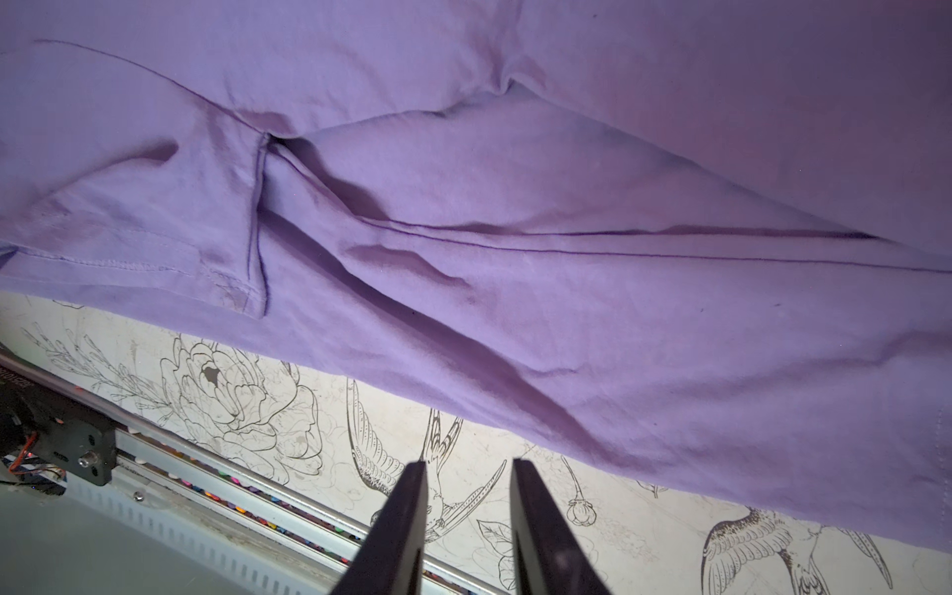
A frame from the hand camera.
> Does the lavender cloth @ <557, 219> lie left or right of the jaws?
Right
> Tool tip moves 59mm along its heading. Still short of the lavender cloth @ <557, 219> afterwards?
Yes
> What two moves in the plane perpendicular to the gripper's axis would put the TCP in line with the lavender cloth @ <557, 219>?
Right 44mm; up 42mm
